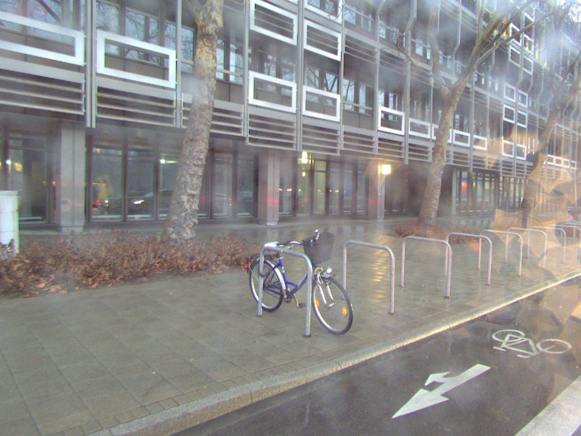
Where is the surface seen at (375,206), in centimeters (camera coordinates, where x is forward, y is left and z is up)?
(2210, -455, 61)

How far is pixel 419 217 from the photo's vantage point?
50.7 feet

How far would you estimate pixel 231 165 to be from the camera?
19.0 metres

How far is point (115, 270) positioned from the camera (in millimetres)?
6597

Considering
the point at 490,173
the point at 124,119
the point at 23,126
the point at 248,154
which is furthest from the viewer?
the point at 490,173

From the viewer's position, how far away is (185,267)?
7.20 meters

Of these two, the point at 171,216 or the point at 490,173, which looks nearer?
the point at 171,216

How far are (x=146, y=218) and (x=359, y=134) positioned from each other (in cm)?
1042

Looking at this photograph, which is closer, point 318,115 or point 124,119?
point 124,119

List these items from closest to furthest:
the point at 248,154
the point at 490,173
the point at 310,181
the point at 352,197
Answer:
the point at 248,154 < the point at 310,181 < the point at 352,197 < the point at 490,173

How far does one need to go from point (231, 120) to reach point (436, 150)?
7.60m

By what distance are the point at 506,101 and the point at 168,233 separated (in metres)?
28.5

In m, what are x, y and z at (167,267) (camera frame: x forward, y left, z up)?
(7.18, 2.09, -0.80)

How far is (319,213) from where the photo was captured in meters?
23.0

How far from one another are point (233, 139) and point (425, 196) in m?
7.43

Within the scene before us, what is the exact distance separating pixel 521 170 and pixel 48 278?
33238 mm

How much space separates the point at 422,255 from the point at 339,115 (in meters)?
8.64

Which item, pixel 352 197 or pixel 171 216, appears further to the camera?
pixel 352 197

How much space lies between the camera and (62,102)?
11419 mm

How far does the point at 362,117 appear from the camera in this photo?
2005 cm

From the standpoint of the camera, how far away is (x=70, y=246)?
7113 mm

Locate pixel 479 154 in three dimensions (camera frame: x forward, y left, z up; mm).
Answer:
(27996, -12933, 4169)

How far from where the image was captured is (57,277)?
244 inches
